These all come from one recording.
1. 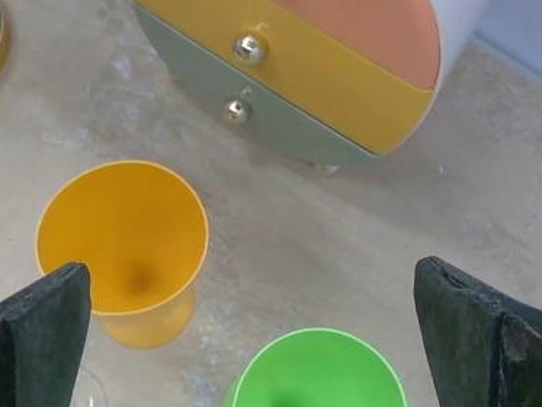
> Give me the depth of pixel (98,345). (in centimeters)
About 42 centimetres.
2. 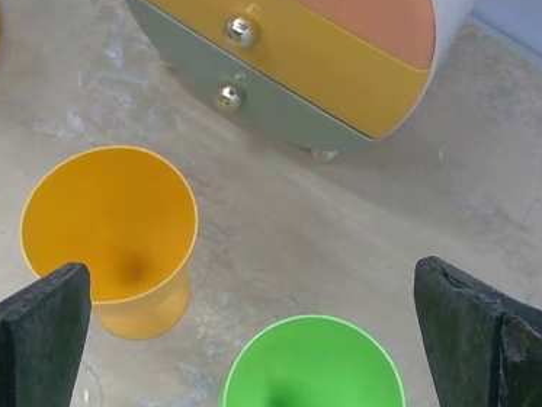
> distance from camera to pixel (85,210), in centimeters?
Approximately 31 centimetres.
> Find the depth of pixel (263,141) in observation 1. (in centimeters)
50 centimetres or so.
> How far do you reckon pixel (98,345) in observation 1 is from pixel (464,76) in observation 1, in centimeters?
It's about 41 centimetres.
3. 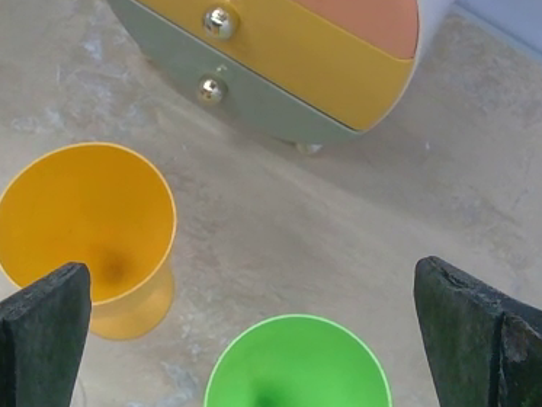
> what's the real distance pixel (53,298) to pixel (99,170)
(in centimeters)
~18 centimetres
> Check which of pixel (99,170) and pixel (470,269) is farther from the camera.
Pixel (470,269) is further.
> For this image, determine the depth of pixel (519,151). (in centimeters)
51 centimetres from the camera.
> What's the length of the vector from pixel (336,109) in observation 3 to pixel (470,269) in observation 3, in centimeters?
Roughly 19 centimetres in a straight line.
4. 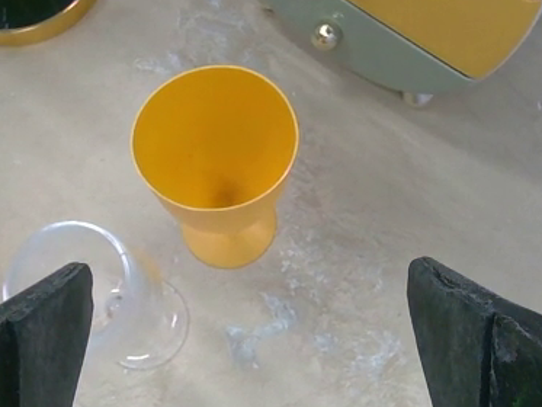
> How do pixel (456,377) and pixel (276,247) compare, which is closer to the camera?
Going with pixel (456,377).
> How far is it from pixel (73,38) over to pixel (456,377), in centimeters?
Estimated: 47 centimetres.
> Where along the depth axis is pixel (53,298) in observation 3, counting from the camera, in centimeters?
Looks like 12 centimetres.
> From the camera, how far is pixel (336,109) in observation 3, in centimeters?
Pixel (336,109) in observation 3 sits about 37 centimetres away.
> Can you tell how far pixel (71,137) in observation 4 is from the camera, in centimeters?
I'd say 47 centimetres.
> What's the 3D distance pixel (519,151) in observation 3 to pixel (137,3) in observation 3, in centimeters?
Just about 35 centimetres.
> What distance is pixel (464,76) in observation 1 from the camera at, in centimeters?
About 56 centimetres.
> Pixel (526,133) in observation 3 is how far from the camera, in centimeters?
Estimated at 52 centimetres.
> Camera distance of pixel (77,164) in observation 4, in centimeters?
It's roughly 46 centimetres from the lens.
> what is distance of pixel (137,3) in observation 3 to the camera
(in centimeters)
39 centimetres from the camera.
